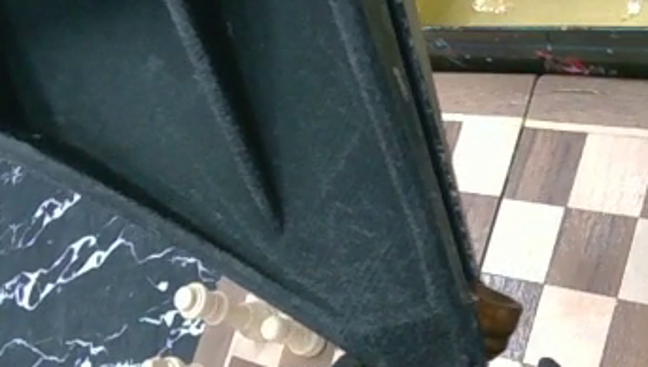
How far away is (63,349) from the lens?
0.512 meters

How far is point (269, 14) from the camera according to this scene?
0.119 metres

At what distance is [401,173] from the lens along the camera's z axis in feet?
0.378

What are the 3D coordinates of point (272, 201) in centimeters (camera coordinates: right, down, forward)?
(-0.7, 0.3, 12.1)

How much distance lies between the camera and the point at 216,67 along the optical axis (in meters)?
0.117

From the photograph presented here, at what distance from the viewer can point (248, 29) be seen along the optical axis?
0.395ft

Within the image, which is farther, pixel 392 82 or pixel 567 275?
pixel 567 275

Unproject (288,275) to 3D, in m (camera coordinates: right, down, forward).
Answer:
(-0.005, 0.014, 0.123)

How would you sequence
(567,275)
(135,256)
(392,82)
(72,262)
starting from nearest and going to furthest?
1. (392,82)
2. (567,275)
3. (135,256)
4. (72,262)

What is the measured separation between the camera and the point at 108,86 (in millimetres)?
126

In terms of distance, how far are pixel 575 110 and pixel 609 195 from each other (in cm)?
4.1

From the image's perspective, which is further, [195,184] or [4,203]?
[4,203]

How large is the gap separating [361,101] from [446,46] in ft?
0.783

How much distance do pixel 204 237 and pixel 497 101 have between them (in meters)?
0.236

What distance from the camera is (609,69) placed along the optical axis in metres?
0.308

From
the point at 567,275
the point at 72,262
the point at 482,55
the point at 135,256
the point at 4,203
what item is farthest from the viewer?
the point at 4,203

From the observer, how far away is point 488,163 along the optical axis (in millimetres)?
331

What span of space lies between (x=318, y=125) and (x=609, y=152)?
20.8 centimetres

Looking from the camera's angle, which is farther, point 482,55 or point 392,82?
point 482,55

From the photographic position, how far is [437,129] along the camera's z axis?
13.6 cm

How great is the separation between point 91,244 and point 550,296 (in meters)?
0.326

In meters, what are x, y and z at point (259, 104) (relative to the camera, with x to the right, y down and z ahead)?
(-0.008, -0.011, 0.121)

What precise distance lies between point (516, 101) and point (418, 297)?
230 millimetres
